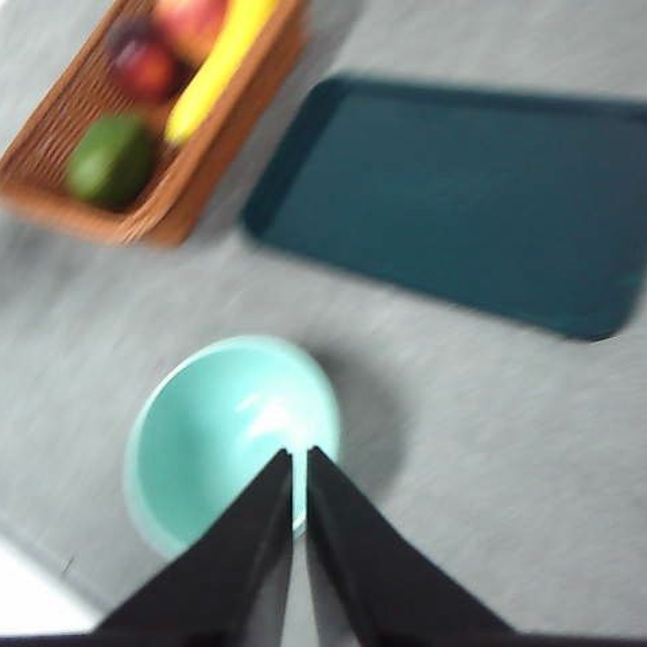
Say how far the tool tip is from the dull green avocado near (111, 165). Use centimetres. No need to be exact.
40 centimetres
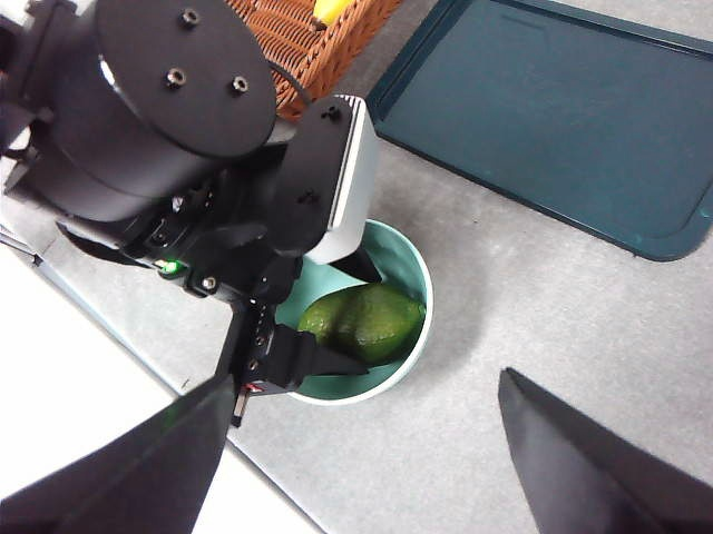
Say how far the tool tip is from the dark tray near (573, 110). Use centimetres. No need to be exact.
32 centimetres
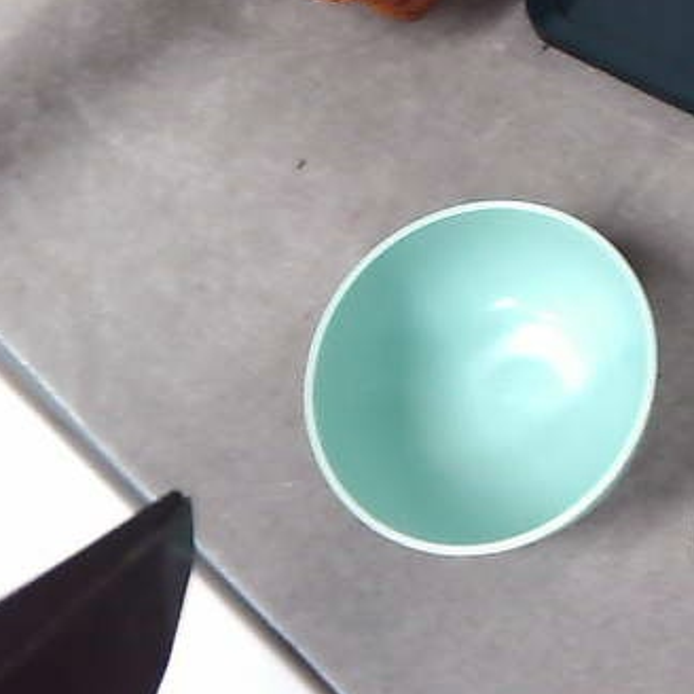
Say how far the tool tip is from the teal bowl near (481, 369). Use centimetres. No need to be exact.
25 centimetres
